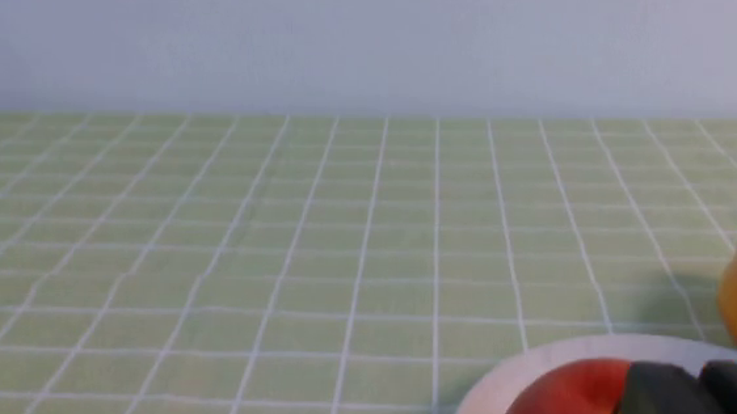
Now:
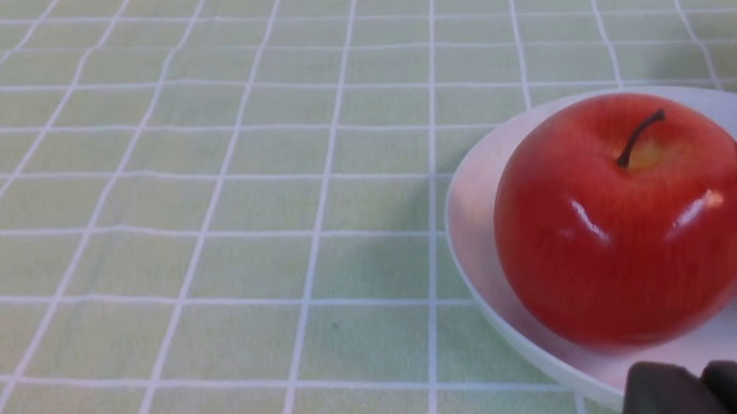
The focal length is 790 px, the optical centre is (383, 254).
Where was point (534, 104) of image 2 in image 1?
[530, 345]
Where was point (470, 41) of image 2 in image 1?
[470, 278]
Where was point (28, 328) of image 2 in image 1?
out of view
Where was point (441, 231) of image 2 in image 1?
out of view
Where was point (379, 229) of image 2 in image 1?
out of view
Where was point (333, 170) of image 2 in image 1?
[342, 400]
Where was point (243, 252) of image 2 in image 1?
out of view
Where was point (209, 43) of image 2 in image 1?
[232, 272]
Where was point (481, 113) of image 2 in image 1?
[481, 348]
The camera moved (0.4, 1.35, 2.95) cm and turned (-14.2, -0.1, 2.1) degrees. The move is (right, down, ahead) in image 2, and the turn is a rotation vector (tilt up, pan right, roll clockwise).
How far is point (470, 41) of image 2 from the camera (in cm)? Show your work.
Match in image 1: (470, 278)
Lens distortion: small
Without the rotation = (470, 278) rotated by (14.2, 0.1, -2.1) degrees = (471, 76)
Parallax in y = 76 - 41 = 35 px
Pixels from centre = 76 - 254 = -178 px
Depth = (focal length * move down - pixels from centre * move ahead) / parallax = (790 * 1.35 - (-178) * 2.95) / 35 = (1066.5 - (-525.1)) / 35 = 1591.6 / 35 = 45.5 cm
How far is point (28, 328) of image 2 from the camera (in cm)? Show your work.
Match in image 1: out of view, so can't triangulate
Depth by eye ≈ 29.7 cm
